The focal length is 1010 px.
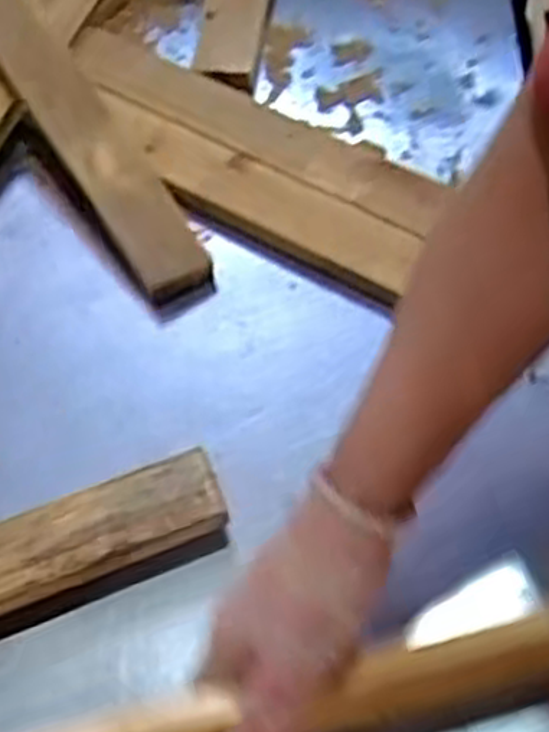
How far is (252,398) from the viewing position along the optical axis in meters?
0.69

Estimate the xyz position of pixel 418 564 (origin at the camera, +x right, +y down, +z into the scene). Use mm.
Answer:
(89, 123, 614)

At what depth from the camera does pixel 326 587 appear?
1.530ft

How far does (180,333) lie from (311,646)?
31.4 cm

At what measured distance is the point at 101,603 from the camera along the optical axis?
0.61 meters

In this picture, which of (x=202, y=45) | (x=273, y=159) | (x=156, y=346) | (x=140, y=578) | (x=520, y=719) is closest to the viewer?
(x=520, y=719)

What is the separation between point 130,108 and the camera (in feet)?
2.71

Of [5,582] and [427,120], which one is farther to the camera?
[427,120]

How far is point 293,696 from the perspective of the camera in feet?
1.54

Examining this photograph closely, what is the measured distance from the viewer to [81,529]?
60.4 centimetres

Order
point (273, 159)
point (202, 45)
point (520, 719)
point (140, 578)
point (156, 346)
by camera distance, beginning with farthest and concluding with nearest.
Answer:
1. point (202, 45)
2. point (273, 159)
3. point (156, 346)
4. point (140, 578)
5. point (520, 719)

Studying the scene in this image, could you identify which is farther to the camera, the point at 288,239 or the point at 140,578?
the point at 288,239

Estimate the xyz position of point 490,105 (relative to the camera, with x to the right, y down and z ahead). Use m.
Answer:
(0.176, -0.210, 0.826)

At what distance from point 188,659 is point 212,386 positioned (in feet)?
0.61

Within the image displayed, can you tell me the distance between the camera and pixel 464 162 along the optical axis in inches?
31.35

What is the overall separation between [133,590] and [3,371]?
8.66 inches

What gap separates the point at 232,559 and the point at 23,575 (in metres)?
0.12

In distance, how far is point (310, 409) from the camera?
67.7 cm

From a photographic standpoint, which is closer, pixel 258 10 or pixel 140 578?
pixel 140 578

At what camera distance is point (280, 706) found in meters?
0.47

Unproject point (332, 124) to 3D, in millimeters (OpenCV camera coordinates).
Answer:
(47, -194, 829)

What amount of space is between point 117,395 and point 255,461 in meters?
0.11

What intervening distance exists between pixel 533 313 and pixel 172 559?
0.28m
